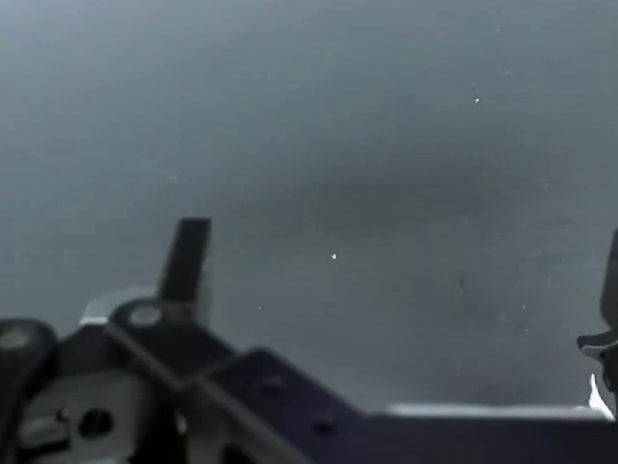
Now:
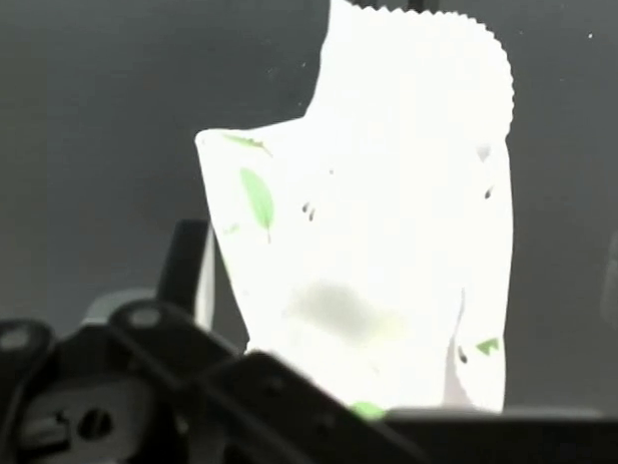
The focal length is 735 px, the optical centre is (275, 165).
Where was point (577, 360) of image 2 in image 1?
out of view
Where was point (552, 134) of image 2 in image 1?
out of view
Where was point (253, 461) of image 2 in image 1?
on the gripper
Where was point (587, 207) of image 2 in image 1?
out of view
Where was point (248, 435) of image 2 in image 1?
on the gripper
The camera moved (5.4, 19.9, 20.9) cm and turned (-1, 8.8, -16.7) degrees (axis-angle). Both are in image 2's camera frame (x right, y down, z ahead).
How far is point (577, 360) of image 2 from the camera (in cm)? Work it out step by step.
Same point in image 1: out of view, so can't triangulate
Estimated depth ≈ 45.6 cm
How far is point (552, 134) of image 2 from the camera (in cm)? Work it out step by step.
Same point in image 1: out of view, so can't triangulate
Estimated depth ≈ 41.1 cm
